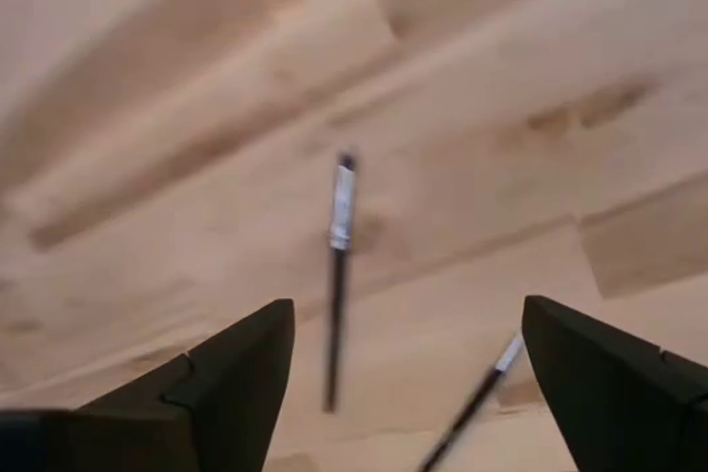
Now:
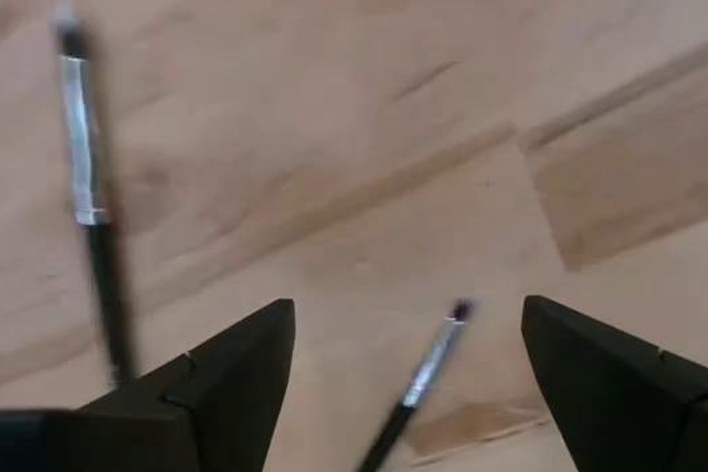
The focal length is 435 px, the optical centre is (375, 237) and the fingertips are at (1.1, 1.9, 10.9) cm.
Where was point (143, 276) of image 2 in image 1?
[356, 278]
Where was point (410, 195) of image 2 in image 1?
[511, 248]
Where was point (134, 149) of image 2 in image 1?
[366, 211]
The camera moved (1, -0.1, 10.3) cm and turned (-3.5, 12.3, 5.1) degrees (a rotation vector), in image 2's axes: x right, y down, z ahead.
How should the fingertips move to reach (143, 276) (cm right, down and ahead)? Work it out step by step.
Match in image 1: (356, 278)
Lens distortion: small
Without the rotation = (356, 278) rotated by (3.5, -12.3, -5.1) degrees = (263, 258)
Disparity in x = 263 - 143 = 120 px
Pixels from centre = 263 - 375 = -112 px
Depth = (focal length * move right - pixels from centre * move ahead) / disparity = (435 * 1 - (-112) * 10.3) / 120 = (435 - (-1153.6)) / 120 = 1588.6 / 120 = 13.2 cm
Right of the camera = (x - centre x) * depth / focal length = (143 - 375) * 13.2 / 435 = -7.0 cm
Down from the camera = (y - centre y) * depth / focal length = (276 - 237) * 13.2 / 435 = 1.2 cm
Offset = (right, down, depth) - fingertips = (-7.0, 1.2, 13.2) - (1.1, 1.9, 10.9) = (-8.1, -0.7, 2.3) cm
Between the fingers? no
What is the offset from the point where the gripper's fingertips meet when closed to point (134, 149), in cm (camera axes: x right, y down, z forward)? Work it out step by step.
Match in image 1: (366, 211)
Lens distortion: small
Without the rotation = (366, 211) rotated by (3.5, -12.3, -5.1) degrees = (267, 188)
Disparity in x = 267 - 134 = 133 px
Pixels from centre = 267 - 375 = -108 px
Depth = (focal length * move right - pixels from centre * move ahead) / disparity = (435 * 1 - (-108) * 10.3) / 133 = (435 - (-1112.4)) / 133 = 1547.4 / 133 = 11.6 cm
Right of the camera = (x - centre x) * depth / focal length = (134 - 375) * 11.6 / 435 = -6.4 cm
Down from the camera = (y - centre y) * depth / focal length = (149 - 237) * 11.6 / 435 = -2.3 cm
Offset = (right, down, depth) - fingertips = (-6.4, -2.3, 11.6) - (1.1, 1.9, 10.9) = (-7.5, -4.2, 0.7) cm
Between the fingers? no
